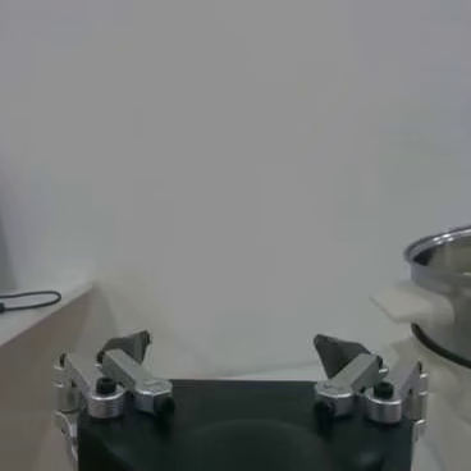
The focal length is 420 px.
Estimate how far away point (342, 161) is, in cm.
66.2
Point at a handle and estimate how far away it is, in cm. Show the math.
Location: (412, 305)
Endpoints: (372, 300), (450, 304)
Apparent span = √((450 − 372)² + (304 − 300)²) = 78 px
Real span ≈ 6.5 cm
Distance = focal length × real span ÷ apparent span = 420 × 6.5 ÷ 78 = 35.0 cm
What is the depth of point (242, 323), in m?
0.714
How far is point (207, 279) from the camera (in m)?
0.714
